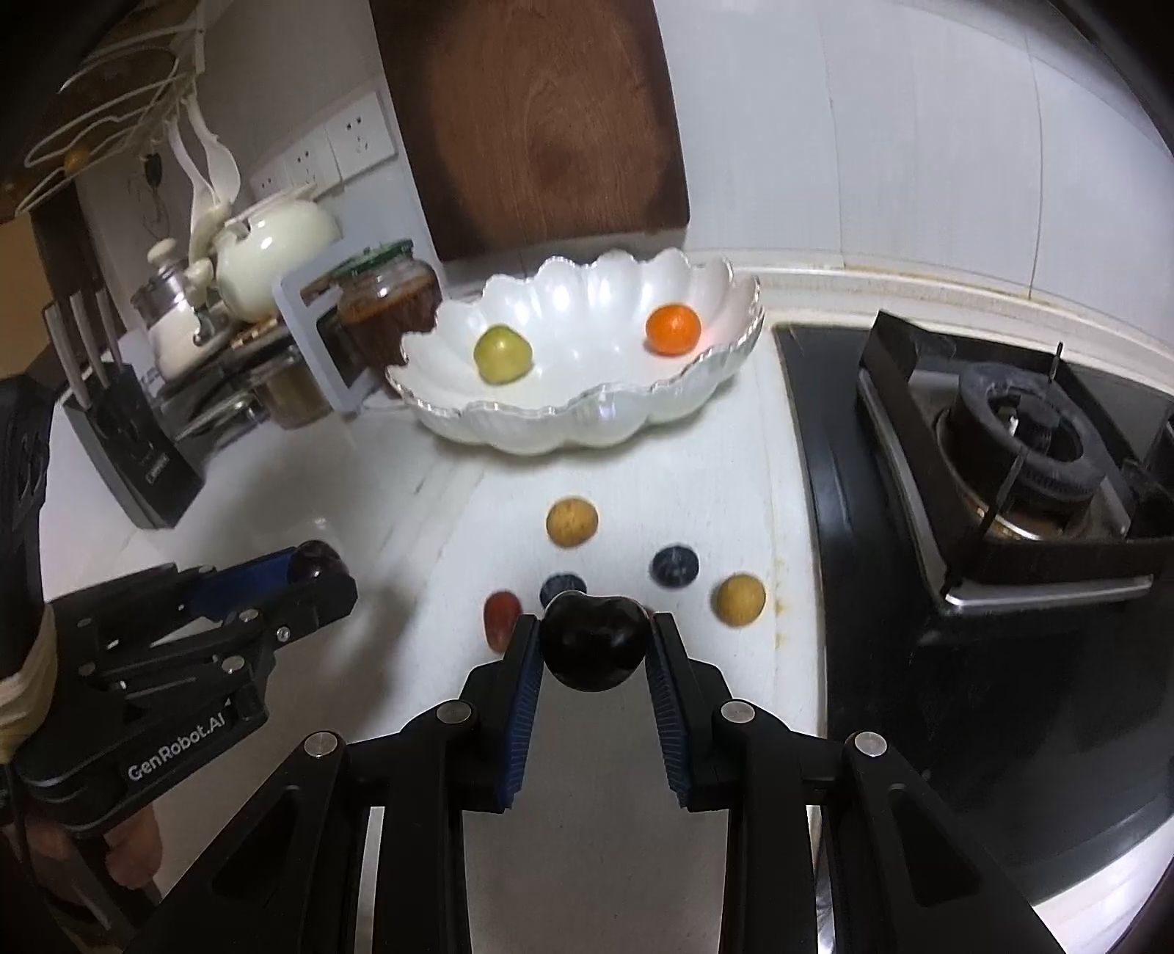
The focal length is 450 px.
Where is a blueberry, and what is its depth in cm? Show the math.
Pixel: (674, 568)
Edges: (650, 566), (698, 566)
Span in pixels = 698 - 650 = 48 px
Actual span ~ 2.3 cm
Depth = focal length * actual span / span in pixels = 450 * 2.3 / 48 = 21.6 cm
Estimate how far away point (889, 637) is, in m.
0.163
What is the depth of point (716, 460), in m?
0.269
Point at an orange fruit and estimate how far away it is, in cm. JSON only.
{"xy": [674, 326], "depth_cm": 32.7}
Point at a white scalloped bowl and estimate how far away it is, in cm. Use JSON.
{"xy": [580, 372], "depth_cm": 36.2}
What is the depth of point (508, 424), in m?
0.235
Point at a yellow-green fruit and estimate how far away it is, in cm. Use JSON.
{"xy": [503, 356], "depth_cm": 34.6}
